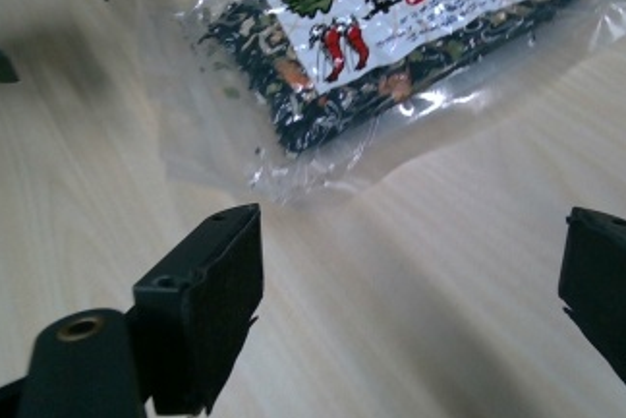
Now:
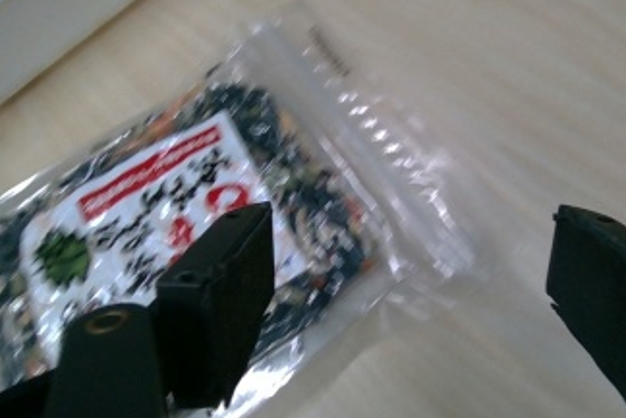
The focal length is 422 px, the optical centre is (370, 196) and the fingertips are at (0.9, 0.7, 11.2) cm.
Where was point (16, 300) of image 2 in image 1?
[266, 29]
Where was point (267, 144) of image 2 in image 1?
out of view
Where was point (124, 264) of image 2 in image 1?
out of view
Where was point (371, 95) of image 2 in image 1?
out of view
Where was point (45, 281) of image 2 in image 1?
[292, 15]
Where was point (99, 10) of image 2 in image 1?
out of view
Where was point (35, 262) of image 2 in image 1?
[281, 5]
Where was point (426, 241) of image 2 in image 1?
out of view
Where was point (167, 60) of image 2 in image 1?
out of view
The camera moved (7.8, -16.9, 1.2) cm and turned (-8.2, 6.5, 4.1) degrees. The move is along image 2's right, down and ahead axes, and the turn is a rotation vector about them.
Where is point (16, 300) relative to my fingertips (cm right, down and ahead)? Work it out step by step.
Same point in image 1: (266, 29)
Lens distortion: small
Corrected for the turn = (266, 29) rotated by (8.2, -6.5, -4.1) degrees = (188, -43)
Disparity in y = -43 - 300 = -343 px
Pixels from centre = -43 - 196 = -239 px
Depth = (focal length * move down - pixels from centre * move ahead) / disparity = (422 * (-16.9) - (-239) * 1.2) / (-343) = (-7131.8 - (-286.8)) / (-343) = -6845 / (-343) = 20.0 cm
Right of the camera ≈ -17.0 cm
Down from the camera ≈ 5.0 cm
From the fingertips = (right, down, depth) - fingertips = (-17.0, 5.0, 20.0) - (0.9, 0.7, 11.2) = (-17.9, 4.3, 8.8) cm
Would the fingertips close on that exact spot? no
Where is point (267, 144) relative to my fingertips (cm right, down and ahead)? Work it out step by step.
Same point in image 1: out of view, so can't triangulate
Depth ≈ 21.3 cm
Right of the camera = (x - centre x) * depth / focal length = (267 - 370) * 21.3 / 422 = -5.2 cm
Down from the camera = (y - centre y) * depth / focal length = (144 - 196) * 21.3 / 422 = -2.6 cm
From the fingertips = (right, down, depth) - fingertips = (-5.2, -2.6, 21.3) - (0.9, 0.7, 11.2) = (-6.1, -3.3, 10.1) cm
Would the fingertips close on that exact spot? no
